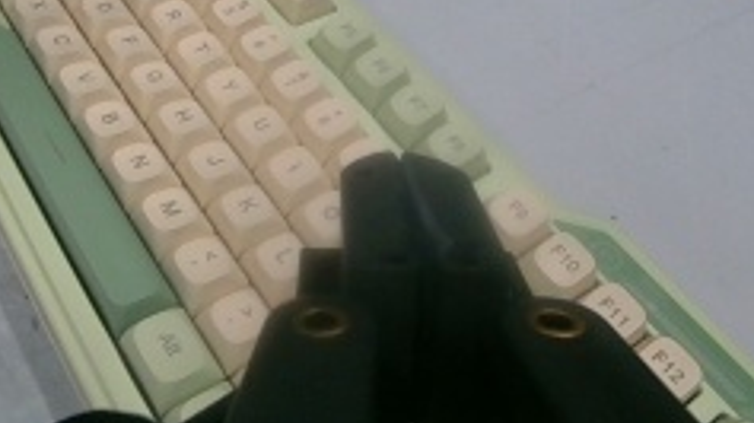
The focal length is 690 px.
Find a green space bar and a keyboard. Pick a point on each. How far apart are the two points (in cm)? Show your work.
Green space bar: pixel (132, 294), depth ~ 17.4 cm
Keyboard: pixel (167, 77), depth ~ 21.8 cm
Offset across the image ~ 6.2 cm
Depth offset = 21.8 - 17.4 = 4.4 cm
Straight-line distance = sqrt(offset across the image**2 + depth offset**2) = sqrt(6.2**2 + 4.4**2) = 7.6 cm
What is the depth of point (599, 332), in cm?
7.2
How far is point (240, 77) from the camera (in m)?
0.22
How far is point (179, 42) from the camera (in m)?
0.23
